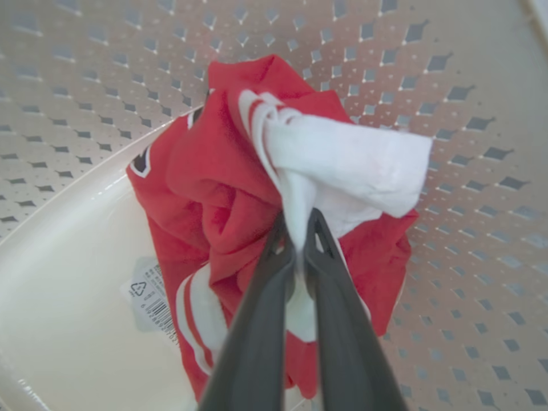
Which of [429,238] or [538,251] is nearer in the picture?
[538,251]

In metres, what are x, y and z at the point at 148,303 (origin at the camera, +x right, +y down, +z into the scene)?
(-0.077, 0.061, 0.183)

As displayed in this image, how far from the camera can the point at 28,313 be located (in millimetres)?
183

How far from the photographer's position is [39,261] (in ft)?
0.583

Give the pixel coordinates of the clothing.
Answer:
[342,165]

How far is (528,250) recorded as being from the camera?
0.087 metres

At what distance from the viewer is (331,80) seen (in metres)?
0.122

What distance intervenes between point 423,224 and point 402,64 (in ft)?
0.260

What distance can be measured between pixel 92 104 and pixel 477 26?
0.139 m

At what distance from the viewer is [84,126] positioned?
0.429 ft

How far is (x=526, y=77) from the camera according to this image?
6.0 centimetres

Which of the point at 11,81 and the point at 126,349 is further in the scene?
the point at 126,349

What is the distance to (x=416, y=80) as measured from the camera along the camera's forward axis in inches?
3.46

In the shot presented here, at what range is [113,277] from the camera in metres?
0.183

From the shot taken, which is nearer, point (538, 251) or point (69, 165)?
point (538, 251)

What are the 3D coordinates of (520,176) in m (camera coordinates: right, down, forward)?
(0.077, -0.009, 0.076)

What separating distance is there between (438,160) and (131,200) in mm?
168

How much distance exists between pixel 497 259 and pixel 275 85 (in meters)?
0.115
